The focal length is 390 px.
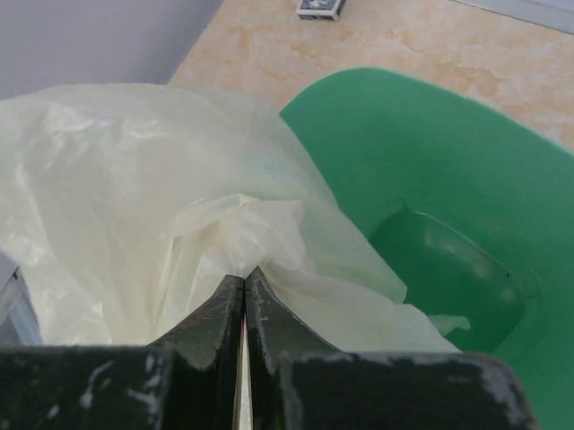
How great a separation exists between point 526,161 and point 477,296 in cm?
24.4

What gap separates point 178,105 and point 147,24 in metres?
0.594

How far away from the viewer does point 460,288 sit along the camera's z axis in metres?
0.417

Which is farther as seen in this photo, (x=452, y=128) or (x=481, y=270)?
(x=481, y=270)

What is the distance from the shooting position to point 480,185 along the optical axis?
27.6 cm

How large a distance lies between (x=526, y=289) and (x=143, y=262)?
14.67 inches

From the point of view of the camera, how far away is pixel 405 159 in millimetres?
321

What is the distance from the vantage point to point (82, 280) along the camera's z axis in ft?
0.538

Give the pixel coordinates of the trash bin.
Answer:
(494,188)

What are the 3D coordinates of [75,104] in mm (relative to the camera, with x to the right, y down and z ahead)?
(-93, -49, 163)

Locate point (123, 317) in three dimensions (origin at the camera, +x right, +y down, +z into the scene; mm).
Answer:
(-73, 45, 165)

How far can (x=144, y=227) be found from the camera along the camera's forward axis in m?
0.166

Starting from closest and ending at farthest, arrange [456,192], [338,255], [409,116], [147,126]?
[147,126], [338,255], [409,116], [456,192]

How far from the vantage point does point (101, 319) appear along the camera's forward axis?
165 millimetres

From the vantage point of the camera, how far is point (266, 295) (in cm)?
10.9

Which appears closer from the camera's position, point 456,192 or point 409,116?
point 409,116

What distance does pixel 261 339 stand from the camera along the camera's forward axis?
0.261 feet

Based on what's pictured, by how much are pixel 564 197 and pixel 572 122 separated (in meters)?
0.282
